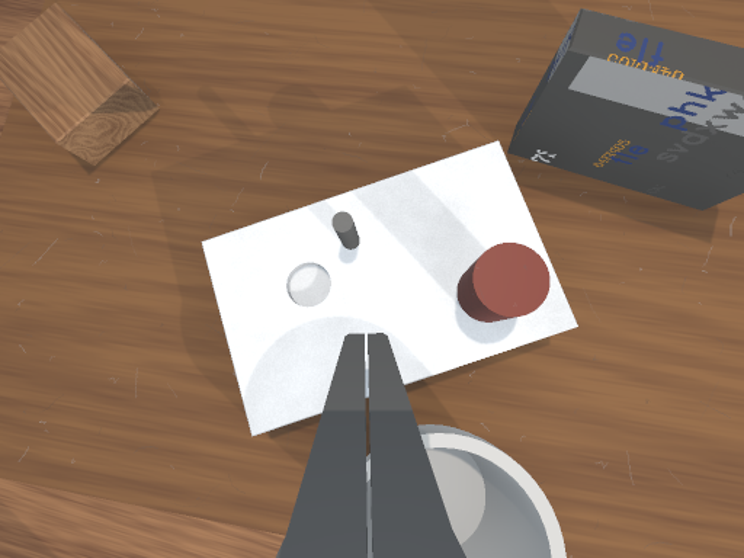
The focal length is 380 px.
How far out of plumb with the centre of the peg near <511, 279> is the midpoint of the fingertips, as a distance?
around 5 cm

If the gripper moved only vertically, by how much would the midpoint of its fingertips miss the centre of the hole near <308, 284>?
around 4 cm

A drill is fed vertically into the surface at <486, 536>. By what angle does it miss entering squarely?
around 78 degrees

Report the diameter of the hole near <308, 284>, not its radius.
around 2 cm

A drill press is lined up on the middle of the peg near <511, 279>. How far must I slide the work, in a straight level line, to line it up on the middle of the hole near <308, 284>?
around 8 cm

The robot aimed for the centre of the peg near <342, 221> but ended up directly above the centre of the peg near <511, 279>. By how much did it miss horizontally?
around 6 cm

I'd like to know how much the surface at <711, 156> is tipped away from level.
around 90 degrees

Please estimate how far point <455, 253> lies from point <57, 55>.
around 23 cm

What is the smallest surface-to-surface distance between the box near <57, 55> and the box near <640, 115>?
around 20 cm

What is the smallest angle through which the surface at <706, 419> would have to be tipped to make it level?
around 0 degrees

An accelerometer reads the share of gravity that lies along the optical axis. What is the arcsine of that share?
around 80 degrees

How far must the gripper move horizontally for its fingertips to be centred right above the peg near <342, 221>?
around 4 cm

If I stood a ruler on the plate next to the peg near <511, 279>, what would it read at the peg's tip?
around 3 cm

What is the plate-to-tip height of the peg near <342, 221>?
around 3 cm

